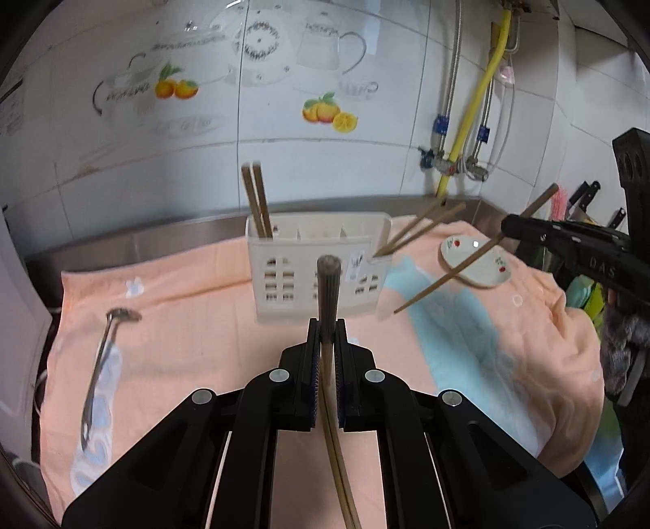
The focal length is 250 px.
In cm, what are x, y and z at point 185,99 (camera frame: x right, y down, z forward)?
(-19.7, -22.7, 25.2)

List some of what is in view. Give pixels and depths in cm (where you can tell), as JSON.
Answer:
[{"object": "brown chopstick", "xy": [328, 285]}, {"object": "metal spoon", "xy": [95, 372]}, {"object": "cream utensil holder", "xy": [317, 265]}, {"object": "small white dish", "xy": [475, 265]}, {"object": "yellow hose", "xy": [477, 100], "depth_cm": 36.7}]

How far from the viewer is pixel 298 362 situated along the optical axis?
0.282ft

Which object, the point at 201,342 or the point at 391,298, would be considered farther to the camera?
the point at 391,298

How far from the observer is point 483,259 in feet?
1.730

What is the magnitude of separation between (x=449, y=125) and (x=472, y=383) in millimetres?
510

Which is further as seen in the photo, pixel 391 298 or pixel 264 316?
pixel 391 298

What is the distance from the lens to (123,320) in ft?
0.926

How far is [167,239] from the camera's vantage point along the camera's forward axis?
1.107ft

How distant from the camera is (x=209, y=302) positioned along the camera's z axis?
0.362 metres

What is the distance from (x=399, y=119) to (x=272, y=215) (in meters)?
0.308

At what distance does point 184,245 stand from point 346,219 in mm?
258

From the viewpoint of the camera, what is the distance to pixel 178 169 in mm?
309

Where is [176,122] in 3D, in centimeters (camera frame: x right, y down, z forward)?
(-21.4, -19.9, 26.5)

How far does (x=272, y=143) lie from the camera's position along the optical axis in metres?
0.351

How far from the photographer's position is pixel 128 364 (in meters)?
0.237

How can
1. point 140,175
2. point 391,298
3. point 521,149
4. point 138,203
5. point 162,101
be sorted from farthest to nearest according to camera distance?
point 521,149 → point 391,298 → point 138,203 → point 140,175 → point 162,101

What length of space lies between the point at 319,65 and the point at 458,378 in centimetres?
50.7
